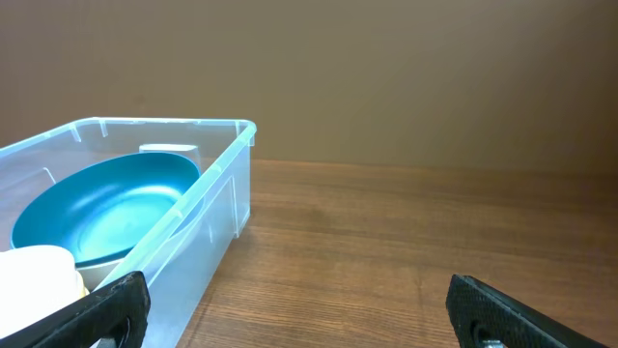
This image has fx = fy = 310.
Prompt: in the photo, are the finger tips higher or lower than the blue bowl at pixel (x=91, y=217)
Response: The finger tips are lower in the photo.

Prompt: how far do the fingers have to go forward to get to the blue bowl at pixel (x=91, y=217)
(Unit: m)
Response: That'd be 0.270m.

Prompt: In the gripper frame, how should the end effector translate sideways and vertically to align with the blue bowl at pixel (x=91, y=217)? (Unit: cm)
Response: Shift 28.1cm left and 14.8cm down.

